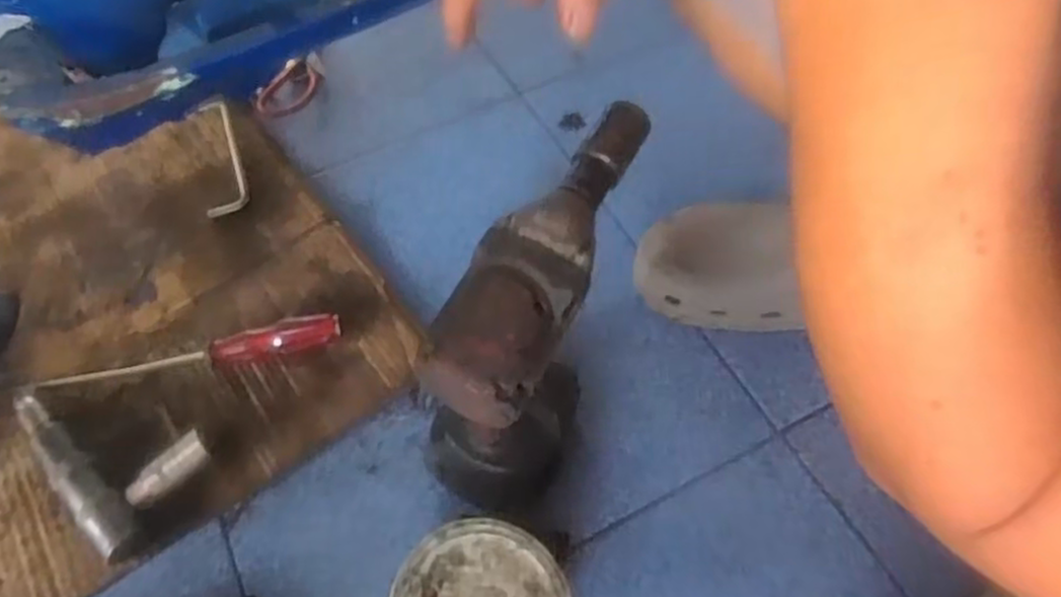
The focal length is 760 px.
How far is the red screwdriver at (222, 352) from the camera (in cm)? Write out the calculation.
Opposite edges: (35, 388), (336, 313)
True span across the view ≈ 24.4 cm
Span in pixels = √((336 − 35)² + (388 − 313)²) = 310 px
Depth = focal length × true span / span in pixels = 760 × 24.4 / 310 = 59.8 cm
